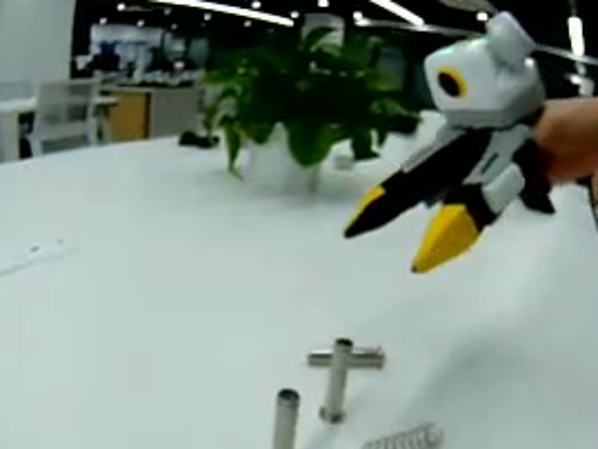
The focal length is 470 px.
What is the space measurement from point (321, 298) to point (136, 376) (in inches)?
8.14

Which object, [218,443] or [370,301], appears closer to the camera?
[218,443]

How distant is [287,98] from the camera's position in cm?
75.4

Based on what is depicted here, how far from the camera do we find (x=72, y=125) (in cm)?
283.1

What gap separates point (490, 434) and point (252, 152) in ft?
2.18

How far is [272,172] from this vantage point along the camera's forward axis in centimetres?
83.0

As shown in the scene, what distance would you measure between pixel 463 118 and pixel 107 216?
1.626 feet

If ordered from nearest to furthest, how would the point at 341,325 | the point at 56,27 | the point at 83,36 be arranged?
1. the point at 341,325
2. the point at 56,27
3. the point at 83,36

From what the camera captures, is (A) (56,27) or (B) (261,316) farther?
(A) (56,27)

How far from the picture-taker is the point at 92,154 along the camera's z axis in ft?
3.48

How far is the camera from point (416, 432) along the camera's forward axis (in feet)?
0.92

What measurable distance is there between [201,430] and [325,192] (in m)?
0.65

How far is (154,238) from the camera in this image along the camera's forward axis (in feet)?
1.86

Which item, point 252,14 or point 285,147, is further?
point 252,14

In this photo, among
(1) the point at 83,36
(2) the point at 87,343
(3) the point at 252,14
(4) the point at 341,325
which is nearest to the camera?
(2) the point at 87,343

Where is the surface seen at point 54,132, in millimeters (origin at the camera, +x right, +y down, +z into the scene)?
(-1569, -641, 2729)

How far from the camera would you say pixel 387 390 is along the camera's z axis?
12.84 inches

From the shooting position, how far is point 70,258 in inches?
19.10

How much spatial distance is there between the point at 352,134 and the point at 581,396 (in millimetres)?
589

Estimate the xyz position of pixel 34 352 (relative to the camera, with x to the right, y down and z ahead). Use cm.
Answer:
(-20.9, 9.3, 31.8)

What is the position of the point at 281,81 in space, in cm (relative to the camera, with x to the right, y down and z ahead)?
(-3.0, -23.7, 75.3)

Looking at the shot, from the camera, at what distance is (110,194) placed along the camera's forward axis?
74.0cm

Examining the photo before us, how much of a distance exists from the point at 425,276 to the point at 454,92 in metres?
0.27
